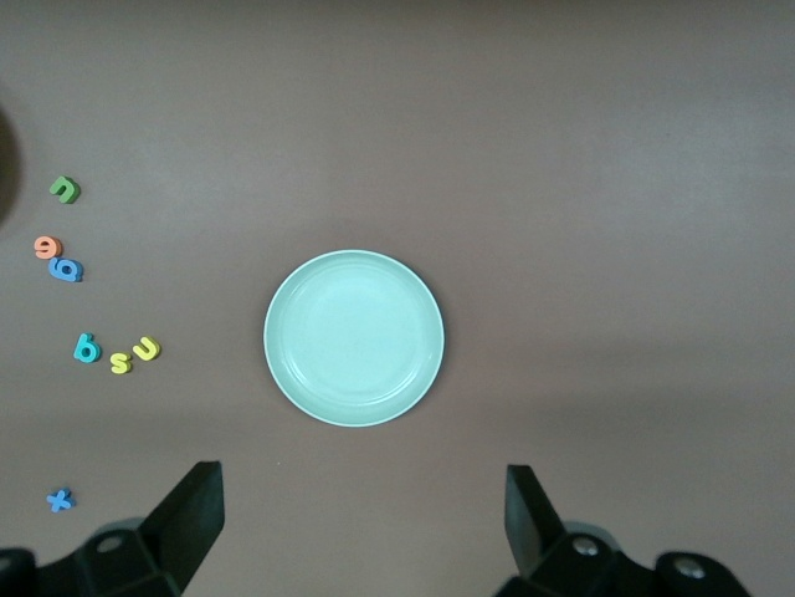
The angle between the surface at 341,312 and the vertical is 89 deg.
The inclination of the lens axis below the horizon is 84 deg.
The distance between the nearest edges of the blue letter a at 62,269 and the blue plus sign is 10 inches.
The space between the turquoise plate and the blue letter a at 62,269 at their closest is 9 inches.
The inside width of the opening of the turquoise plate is 7 inches.
